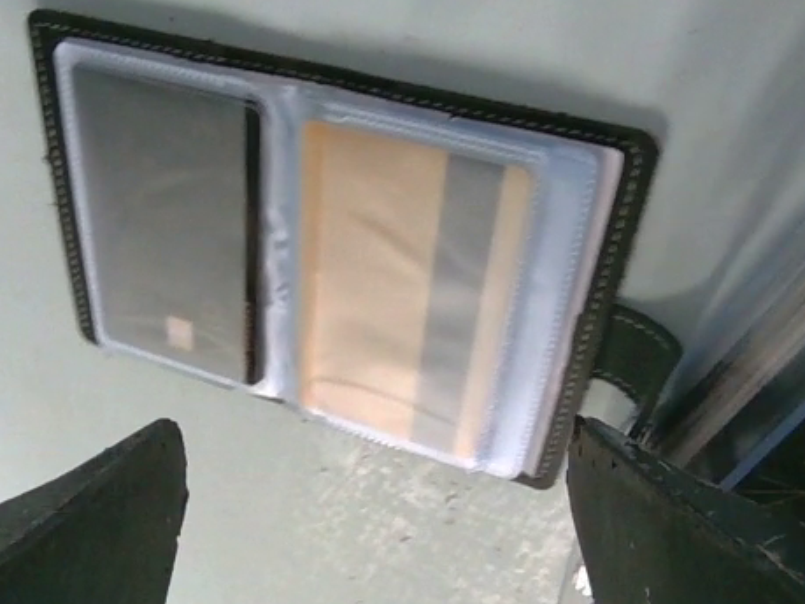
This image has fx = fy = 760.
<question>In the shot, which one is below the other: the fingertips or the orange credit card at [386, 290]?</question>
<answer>The fingertips</answer>
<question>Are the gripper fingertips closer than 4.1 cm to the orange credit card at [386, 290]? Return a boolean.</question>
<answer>False</answer>
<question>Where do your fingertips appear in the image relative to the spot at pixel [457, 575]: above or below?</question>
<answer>Above</answer>
